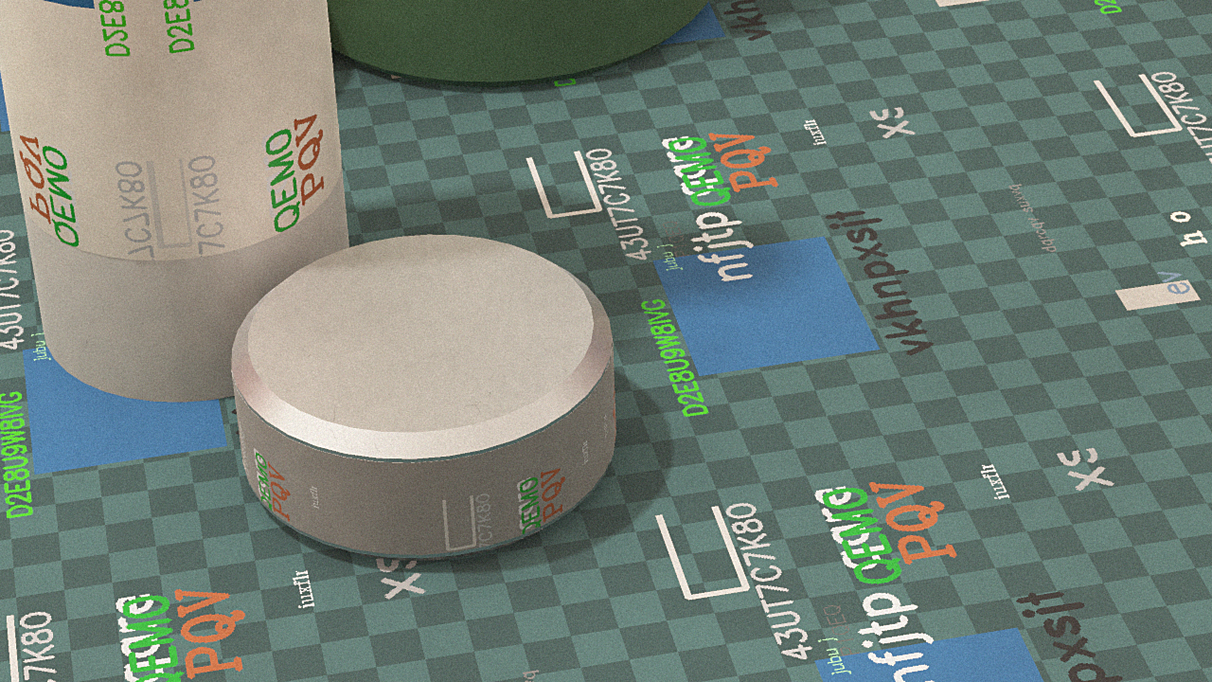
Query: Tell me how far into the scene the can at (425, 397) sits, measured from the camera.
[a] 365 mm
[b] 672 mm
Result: b
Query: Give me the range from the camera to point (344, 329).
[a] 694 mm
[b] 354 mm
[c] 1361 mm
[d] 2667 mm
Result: a
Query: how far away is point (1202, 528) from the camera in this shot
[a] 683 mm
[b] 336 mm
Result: a
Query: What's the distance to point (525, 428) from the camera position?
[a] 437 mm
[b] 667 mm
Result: b
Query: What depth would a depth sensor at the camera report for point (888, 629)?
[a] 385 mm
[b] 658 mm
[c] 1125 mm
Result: b
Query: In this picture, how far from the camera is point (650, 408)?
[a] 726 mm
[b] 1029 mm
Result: a
